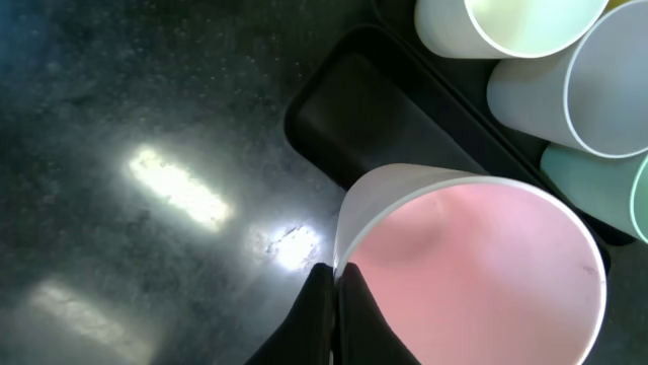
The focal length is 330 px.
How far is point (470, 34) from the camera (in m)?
0.16
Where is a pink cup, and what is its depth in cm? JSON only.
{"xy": [471, 249], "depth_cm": 15.0}
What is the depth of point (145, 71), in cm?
22.3
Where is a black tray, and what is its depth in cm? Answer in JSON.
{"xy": [375, 115], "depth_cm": 24.8}
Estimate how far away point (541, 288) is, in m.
0.12
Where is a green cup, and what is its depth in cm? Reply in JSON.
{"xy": [603, 184], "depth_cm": 20.5}
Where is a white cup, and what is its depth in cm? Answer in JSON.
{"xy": [467, 28], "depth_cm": 16.1}
